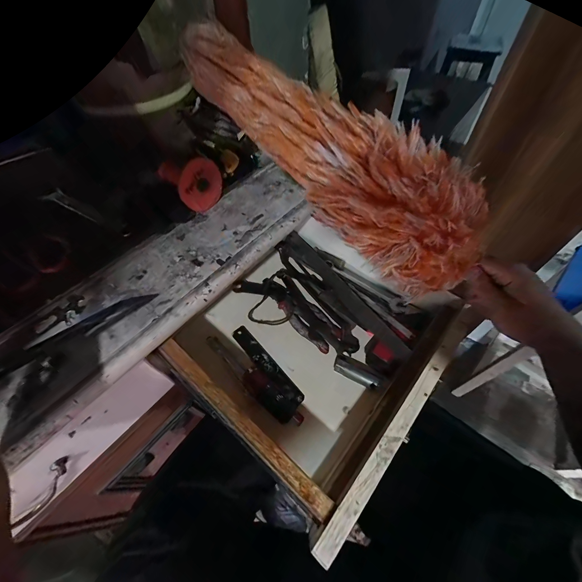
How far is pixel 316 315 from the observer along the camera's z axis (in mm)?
476

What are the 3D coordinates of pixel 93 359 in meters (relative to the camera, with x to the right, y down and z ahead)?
(-0.230, 0.080, 0.325)

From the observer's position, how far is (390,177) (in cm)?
24.7

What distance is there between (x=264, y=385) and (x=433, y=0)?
47.5 cm

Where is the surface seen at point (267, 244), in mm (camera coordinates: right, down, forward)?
(-35, -69, 418)

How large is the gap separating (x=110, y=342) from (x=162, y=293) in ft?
0.268

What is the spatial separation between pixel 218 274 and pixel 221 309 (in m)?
0.128

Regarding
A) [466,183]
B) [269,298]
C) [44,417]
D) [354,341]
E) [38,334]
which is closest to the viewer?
[466,183]

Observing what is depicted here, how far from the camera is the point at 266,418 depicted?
0.385 meters

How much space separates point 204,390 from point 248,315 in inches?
6.71

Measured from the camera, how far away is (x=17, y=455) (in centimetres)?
27.7

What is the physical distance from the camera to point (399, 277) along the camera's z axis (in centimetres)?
29.8

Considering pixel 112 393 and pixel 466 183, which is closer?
pixel 466 183

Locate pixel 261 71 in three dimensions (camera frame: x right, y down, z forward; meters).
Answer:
(-0.028, -0.203, 0.259)

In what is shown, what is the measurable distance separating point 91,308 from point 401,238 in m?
0.379

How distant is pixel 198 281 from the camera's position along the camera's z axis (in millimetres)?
375

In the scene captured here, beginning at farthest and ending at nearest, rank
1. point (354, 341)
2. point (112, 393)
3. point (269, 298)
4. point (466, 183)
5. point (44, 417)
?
point (269, 298) > point (354, 341) > point (112, 393) > point (44, 417) > point (466, 183)

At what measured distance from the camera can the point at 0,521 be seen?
21.3 cm

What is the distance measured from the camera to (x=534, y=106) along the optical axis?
0.194 meters

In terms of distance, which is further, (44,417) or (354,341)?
(354,341)

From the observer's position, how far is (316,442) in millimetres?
371

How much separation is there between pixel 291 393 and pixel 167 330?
194 millimetres

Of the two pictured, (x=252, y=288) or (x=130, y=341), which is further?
(x=252, y=288)
